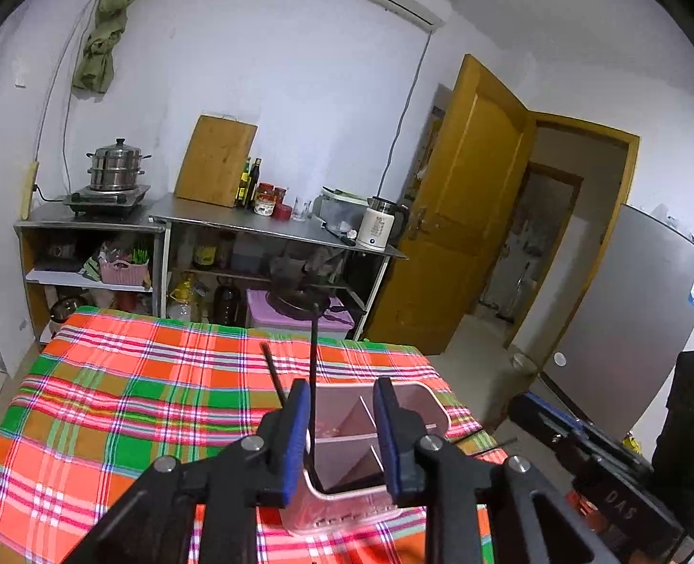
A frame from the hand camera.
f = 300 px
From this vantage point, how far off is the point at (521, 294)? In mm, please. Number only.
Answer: 3610
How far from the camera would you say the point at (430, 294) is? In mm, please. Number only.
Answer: 1820
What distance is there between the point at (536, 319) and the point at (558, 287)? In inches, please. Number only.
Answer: 16.4
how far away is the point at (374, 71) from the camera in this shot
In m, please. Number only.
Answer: 1.395
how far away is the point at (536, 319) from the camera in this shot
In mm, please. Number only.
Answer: 2568
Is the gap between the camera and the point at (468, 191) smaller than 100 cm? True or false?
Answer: False
